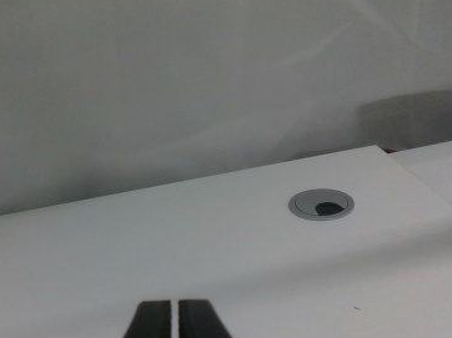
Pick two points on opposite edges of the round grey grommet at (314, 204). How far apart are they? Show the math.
Real size ≈ 5.7 cm
Edge pixels: (289, 204), (353, 204)
Apparent size = 353 - 289 = 64 px
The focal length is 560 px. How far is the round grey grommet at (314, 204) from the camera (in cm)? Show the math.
Depth = focal length × real size / apparent size = 560 × 5.7 / 64 = 49.9 cm
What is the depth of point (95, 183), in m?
0.614
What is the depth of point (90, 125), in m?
0.581
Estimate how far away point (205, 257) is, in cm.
47.0
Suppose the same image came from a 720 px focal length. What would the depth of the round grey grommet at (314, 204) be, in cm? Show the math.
Depth = focal length × real size / apparent size = 720 × 5.7 / 64 = 64.1 cm
